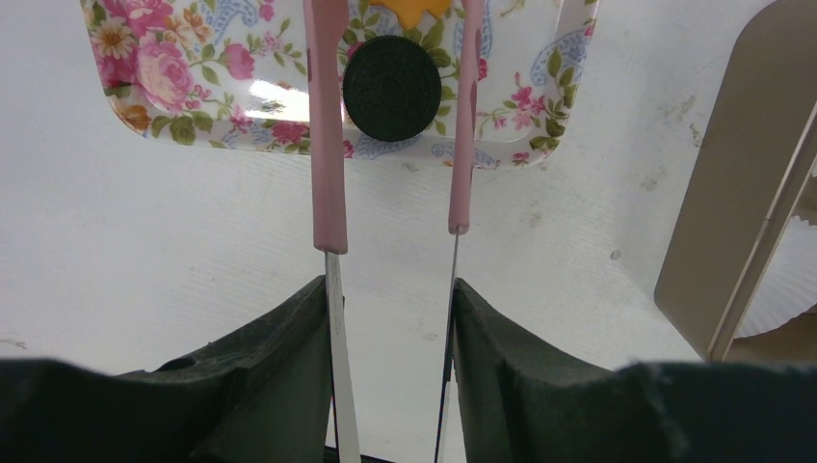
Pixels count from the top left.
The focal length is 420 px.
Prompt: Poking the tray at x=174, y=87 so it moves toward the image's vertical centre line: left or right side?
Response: Left

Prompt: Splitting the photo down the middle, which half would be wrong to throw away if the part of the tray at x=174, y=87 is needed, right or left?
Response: Left

